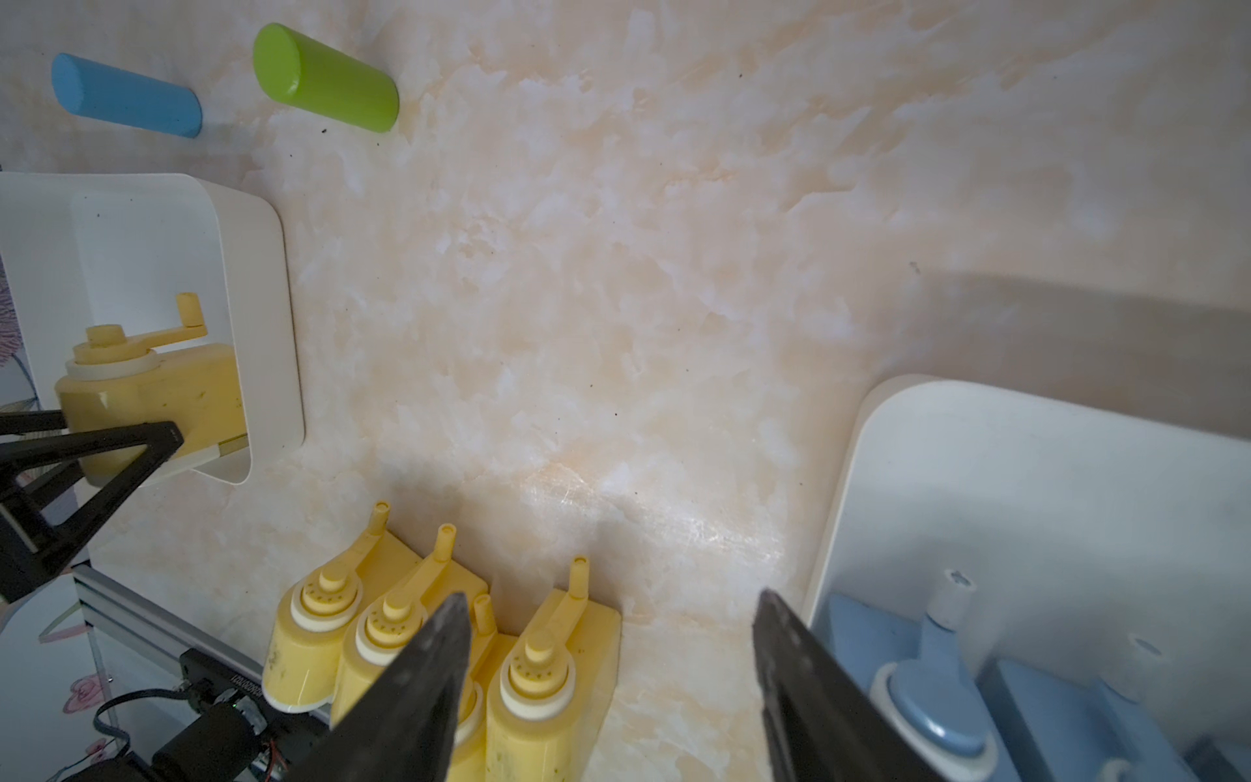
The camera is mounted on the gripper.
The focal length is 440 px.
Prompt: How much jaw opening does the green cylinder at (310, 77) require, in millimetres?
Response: 30 mm

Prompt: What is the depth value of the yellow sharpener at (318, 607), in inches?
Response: 9.4 in

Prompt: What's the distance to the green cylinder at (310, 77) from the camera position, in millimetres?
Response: 197 mm

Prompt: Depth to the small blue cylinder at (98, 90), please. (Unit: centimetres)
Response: 24.9 cm

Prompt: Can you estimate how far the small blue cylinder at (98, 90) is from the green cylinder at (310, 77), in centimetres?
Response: 16.9 cm

